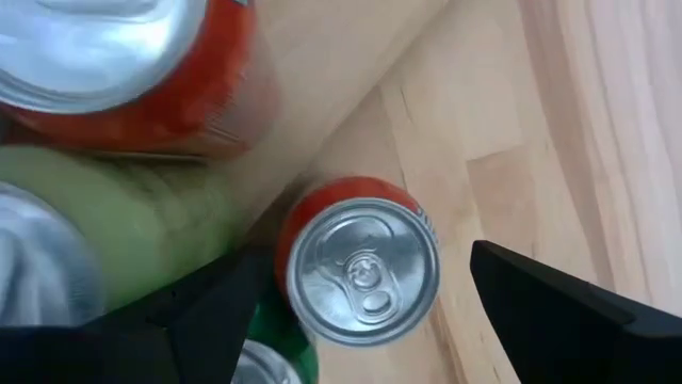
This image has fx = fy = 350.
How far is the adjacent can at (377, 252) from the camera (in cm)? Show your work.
Real size ≈ 5.4 cm
Opposite edges: (289, 297), (430, 226)
Size in the image = √((430 − 289)² + (297 − 226)²) = 158 px
Distance from the camera = focal length × real size / size in the image = 350 × 5.4 / 158 = 12.0 cm
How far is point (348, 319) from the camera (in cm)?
11.8
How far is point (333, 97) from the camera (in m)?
0.188
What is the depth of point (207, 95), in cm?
7.6
